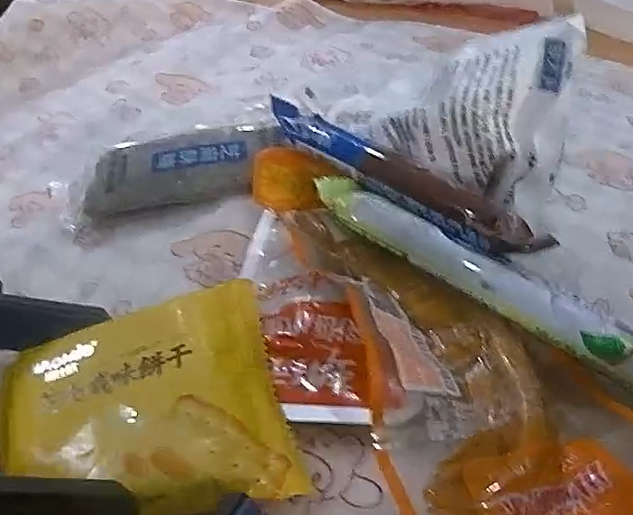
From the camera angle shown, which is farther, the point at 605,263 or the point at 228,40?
the point at 228,40

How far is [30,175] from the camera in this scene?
298 mm

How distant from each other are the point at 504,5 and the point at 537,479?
0.417m

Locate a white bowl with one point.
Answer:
(628, 3)

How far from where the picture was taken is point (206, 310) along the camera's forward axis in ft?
0.540

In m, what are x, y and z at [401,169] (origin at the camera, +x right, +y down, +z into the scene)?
(0.027, -0.029, 0.177)

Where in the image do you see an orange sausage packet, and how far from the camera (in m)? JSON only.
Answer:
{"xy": [518, 492], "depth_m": 0.108}

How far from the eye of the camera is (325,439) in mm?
152

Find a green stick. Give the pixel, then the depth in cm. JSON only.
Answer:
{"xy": [518, 291], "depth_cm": 14.9}

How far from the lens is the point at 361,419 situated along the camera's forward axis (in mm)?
149

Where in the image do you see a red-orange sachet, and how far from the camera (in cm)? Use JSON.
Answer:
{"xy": [312, 363], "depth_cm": 16.5}

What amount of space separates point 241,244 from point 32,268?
0.331 ft

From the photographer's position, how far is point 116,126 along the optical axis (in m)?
0.326

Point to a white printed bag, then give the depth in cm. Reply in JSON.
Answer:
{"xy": [485, 103], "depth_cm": 17.4}

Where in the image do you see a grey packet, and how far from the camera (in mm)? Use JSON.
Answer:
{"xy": [167, 170], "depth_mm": 246}

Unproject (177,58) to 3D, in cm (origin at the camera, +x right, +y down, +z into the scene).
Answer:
(-11.5, -15.8, 41.2)

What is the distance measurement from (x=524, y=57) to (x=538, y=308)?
87mm

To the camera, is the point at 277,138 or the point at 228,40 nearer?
the point at 277,138

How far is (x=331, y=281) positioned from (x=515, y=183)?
0.226 ft

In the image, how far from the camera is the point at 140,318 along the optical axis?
0.551 feet

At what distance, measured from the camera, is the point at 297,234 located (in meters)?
0.190

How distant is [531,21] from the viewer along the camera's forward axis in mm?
432

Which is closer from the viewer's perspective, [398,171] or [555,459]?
[555,459]
